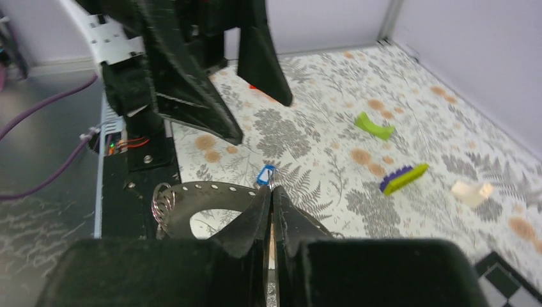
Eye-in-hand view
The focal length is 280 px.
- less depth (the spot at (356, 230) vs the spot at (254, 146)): The spot at (356, 230)
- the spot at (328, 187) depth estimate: 19.1 in
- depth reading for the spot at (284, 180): 19.3 in
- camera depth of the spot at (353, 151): 21.5 in
